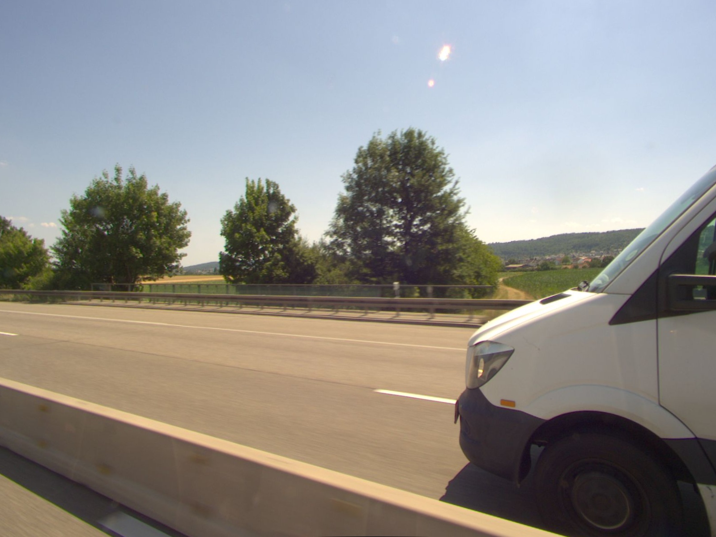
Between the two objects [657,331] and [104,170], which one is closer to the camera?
[657,331]

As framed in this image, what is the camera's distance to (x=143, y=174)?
31668 mm

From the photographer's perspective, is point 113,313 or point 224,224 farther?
point 224,224

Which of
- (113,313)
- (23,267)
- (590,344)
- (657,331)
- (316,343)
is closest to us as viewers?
(657,331)

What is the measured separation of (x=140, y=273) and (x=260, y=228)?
9846 mm

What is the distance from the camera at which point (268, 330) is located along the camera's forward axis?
13236mm

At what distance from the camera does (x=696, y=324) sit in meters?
2.07

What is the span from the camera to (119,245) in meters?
33.3

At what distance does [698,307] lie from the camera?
214cm

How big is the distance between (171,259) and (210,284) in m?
12.4

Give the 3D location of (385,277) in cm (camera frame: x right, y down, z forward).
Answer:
(174, 54, 2780)

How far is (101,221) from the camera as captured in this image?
1222 inches

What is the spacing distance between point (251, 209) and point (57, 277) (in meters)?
17.3

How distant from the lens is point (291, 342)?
10596mm

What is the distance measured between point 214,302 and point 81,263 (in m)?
19.0

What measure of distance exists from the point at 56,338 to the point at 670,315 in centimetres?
1339

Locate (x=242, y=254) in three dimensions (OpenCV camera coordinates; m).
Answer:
(-8.55, -0.99, 32.90)

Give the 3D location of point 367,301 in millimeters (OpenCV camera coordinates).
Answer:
(337, 1139, 15707)

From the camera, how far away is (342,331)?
12.7m

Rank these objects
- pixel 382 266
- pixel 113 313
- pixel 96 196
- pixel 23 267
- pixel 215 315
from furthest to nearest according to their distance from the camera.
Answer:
pixel 23 267 > pixel 96 196 > pixel 382 266 > pixel 113 313 > pixel 215 315

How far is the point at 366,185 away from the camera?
2779 cm

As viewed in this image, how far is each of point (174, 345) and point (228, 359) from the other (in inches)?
101

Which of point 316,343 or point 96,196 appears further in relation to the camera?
point 96,196
